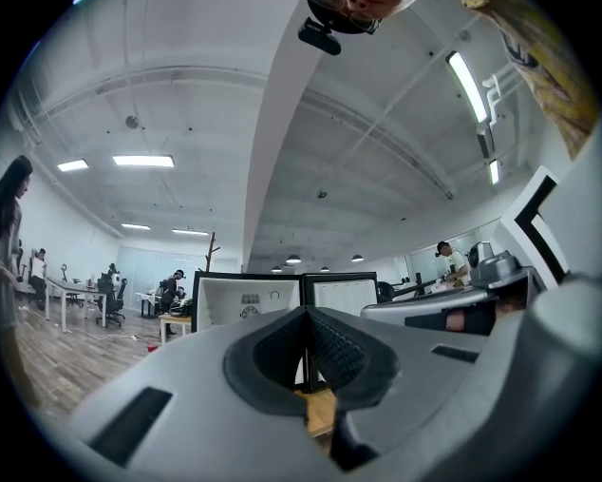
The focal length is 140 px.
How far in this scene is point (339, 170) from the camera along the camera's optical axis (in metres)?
2.816

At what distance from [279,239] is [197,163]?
355.0 cm

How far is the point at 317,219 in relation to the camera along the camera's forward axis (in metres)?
4.496

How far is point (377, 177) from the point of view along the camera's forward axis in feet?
9.692

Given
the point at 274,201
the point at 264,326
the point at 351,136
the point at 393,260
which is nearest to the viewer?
the point at 264,326

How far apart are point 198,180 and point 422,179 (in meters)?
5.494

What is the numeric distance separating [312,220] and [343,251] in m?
2.438

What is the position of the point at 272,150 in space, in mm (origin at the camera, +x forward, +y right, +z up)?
(988, -218, 699)

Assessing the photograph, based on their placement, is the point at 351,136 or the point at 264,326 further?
the point at 351,136

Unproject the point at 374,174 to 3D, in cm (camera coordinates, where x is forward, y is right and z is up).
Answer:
(286.7, 167.2, 151.1)

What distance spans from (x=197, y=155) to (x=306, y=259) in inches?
206.53

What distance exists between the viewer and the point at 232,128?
1880mm

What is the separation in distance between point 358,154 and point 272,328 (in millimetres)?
3111

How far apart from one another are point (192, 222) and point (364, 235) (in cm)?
649.4

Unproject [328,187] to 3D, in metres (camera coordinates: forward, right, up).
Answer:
(3.302, 0.654, 1.288)

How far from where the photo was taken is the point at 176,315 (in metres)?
1.529

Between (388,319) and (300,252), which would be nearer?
(388,319)

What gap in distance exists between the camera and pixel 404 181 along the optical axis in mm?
2970

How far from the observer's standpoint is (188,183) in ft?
9.320

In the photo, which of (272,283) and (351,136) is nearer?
(272,283)

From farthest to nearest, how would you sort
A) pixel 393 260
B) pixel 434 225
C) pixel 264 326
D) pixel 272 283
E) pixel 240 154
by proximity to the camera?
pixel 393 260 > pixel 434 225 > pixel 240 154 > pixel 272 283 > pixel 264 326

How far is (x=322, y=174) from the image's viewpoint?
2.914m

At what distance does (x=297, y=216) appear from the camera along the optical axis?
431.3 centimetres
